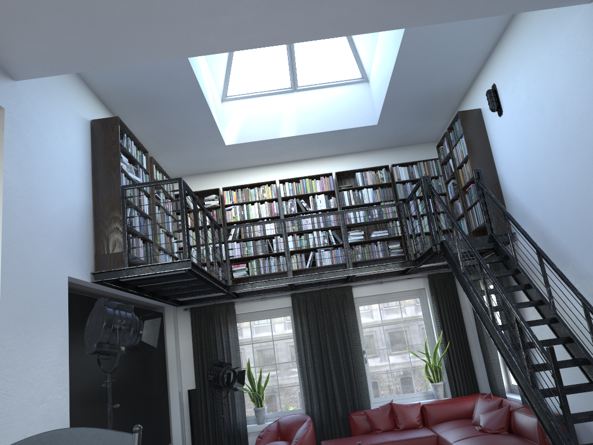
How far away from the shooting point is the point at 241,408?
7.35 metres

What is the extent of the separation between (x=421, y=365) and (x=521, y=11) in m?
5.39

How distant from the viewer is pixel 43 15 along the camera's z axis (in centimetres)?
329

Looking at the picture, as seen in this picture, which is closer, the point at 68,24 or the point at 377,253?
the point at 68,24

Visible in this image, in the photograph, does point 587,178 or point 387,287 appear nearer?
point 587,178

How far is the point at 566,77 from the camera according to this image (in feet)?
14.6

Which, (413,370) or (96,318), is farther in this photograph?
(413,370)

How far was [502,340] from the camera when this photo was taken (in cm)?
443

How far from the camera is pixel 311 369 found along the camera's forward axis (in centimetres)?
748

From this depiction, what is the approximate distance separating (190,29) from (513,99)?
3.62 metres

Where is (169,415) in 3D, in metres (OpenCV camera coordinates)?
(-1.76, 2.97, 7.14)

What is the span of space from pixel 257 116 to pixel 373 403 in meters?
4.55

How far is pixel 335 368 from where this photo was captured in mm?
7494

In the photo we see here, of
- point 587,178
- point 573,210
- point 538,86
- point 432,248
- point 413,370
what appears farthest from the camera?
point 413,370

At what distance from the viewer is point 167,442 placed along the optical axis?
6.86 metres

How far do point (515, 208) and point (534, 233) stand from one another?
458 millimetres

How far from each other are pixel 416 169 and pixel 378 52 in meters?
2.17

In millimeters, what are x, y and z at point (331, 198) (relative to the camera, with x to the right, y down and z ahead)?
(564, -56, 8262)

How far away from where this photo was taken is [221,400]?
686 cm

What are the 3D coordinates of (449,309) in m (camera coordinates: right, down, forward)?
(2.28, 1.60, 7.63)

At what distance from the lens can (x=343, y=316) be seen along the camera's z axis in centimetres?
765

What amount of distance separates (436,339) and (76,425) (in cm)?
514

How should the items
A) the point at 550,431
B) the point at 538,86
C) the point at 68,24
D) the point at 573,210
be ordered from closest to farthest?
the point at 68,24 < the point at 550,431 < the point at 573,210 < the point at 538,86
